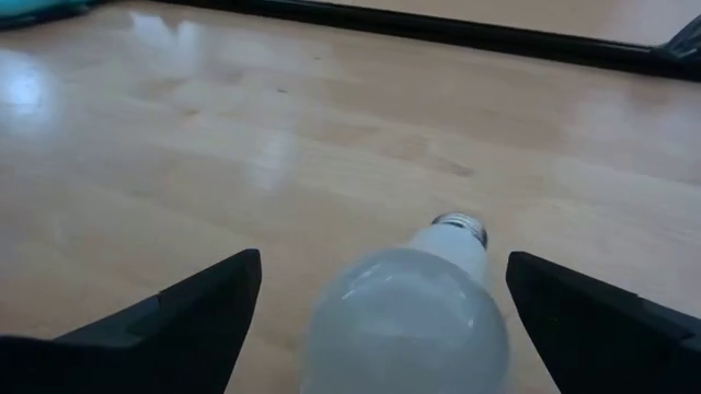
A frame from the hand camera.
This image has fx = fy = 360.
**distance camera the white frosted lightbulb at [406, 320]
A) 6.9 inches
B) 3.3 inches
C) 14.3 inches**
B) 3.3 inches

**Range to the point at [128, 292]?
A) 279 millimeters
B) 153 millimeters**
B) 153 millimeters

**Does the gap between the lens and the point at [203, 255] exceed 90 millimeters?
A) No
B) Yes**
B) Yes

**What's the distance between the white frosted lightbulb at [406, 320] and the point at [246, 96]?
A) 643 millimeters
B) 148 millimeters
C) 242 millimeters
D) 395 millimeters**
C) 242 millimeters

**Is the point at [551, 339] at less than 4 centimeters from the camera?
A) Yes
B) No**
B) No

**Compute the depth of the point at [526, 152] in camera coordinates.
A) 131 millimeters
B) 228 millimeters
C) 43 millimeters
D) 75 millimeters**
B) 228 millimeters

